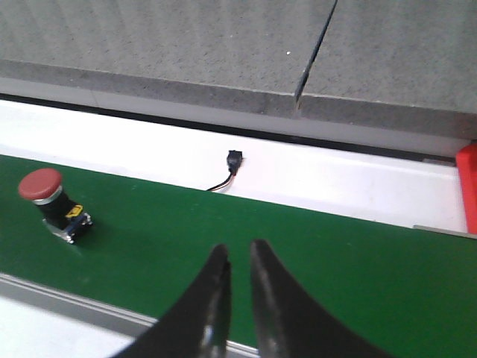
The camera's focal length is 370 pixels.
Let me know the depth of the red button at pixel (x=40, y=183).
roughly 33.6 centimetres

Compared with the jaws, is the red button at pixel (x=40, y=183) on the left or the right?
left

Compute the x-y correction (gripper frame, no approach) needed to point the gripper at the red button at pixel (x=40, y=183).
left 18.2 centimetres and down 5.8 centimetres

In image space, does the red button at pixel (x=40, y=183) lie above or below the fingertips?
above

